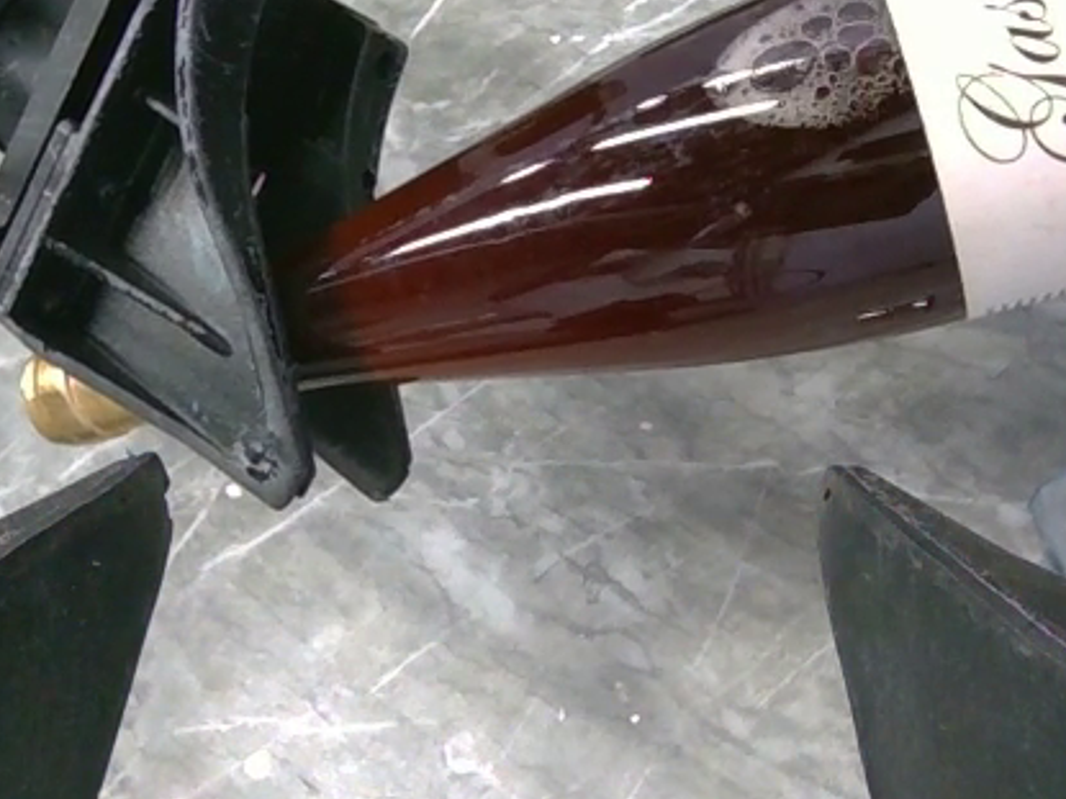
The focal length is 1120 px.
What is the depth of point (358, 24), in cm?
28.9
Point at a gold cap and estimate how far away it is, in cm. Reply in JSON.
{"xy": [73, 417], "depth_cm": 27.6}
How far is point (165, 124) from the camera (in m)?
0.253
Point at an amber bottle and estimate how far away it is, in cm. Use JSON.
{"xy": [753, 201], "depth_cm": 19.8}
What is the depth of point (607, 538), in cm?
37.3
